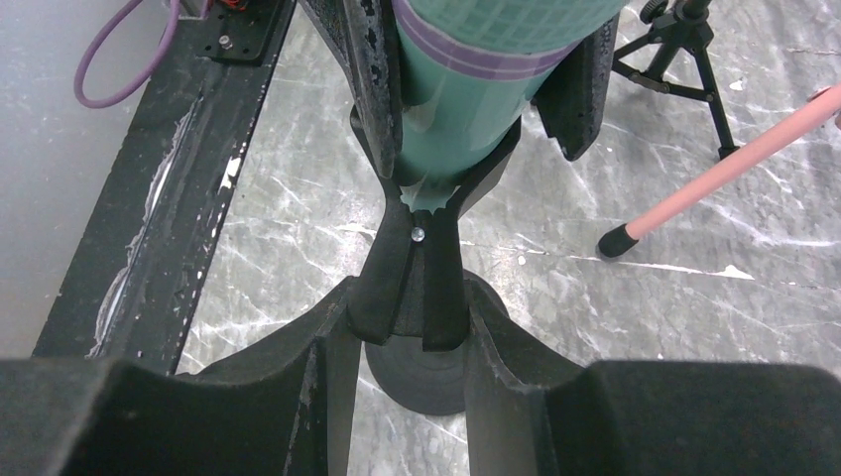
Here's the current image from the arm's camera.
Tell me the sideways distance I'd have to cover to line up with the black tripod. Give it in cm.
19.0 cm right.
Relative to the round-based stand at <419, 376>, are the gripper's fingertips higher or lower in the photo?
Higher.
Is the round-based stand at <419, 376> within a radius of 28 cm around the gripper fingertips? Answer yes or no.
Yes.
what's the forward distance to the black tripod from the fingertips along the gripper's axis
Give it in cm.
23.4 cm.
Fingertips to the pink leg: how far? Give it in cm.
24.3 cm.
